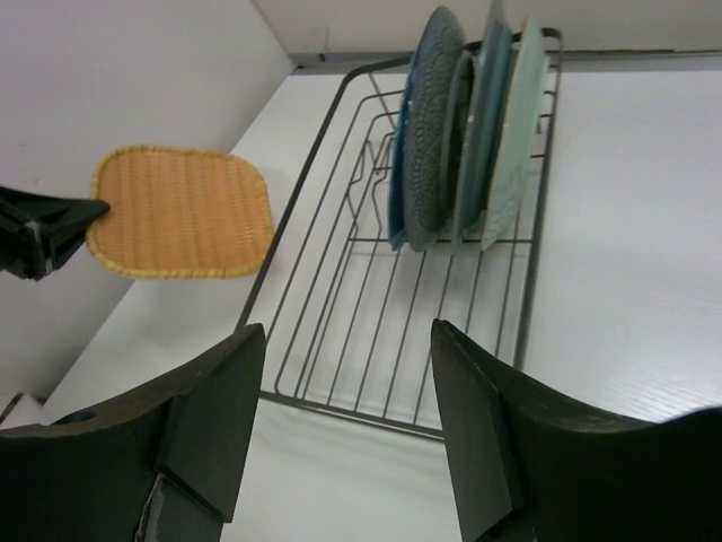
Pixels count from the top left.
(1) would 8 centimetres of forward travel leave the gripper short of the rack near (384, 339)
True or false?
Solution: true
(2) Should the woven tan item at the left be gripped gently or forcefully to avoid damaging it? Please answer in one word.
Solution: Gently
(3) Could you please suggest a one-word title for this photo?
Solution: Robotics
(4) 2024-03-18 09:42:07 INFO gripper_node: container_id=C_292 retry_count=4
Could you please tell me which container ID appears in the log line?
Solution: The container ID in the log line is C_292.
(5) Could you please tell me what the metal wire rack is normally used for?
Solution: Holding and drying dishes
